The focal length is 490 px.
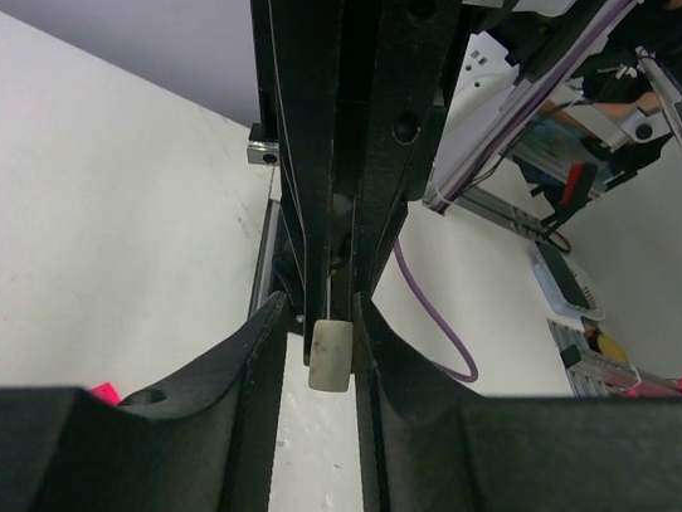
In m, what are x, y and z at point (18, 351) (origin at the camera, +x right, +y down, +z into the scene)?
(-0.252, 0.075, 0.382)

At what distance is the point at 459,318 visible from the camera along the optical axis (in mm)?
696

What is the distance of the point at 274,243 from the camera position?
594mm

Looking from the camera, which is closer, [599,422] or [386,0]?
[599,422]

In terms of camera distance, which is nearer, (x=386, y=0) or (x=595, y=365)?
(x=386, y=0)

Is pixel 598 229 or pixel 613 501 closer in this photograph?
pixel 613 501

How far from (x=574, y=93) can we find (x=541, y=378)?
1.393 feet

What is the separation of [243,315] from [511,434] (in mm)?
493

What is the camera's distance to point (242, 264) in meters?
0.560

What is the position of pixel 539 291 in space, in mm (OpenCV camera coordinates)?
(353, 62, 873)

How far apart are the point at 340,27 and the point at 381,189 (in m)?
0.048

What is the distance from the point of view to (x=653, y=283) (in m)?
1.688

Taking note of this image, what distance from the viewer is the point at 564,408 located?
0.124 feet

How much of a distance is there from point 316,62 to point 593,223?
2.054 meters

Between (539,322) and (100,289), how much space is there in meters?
0.654

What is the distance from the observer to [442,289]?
72.0 cm

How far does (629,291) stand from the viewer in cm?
174.6

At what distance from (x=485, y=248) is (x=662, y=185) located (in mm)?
1281

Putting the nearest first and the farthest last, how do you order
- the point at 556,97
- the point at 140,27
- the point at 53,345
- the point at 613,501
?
1. the point at 613,501
2. the point at 53,345
3. the point at 140,27
4. the point at 556,97

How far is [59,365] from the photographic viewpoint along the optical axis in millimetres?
391

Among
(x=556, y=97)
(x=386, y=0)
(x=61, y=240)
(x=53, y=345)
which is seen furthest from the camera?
(x=556, y=97)

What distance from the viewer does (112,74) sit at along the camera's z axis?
0.656m

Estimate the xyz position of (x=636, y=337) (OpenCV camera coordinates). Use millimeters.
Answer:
(1023, 283, 1692)
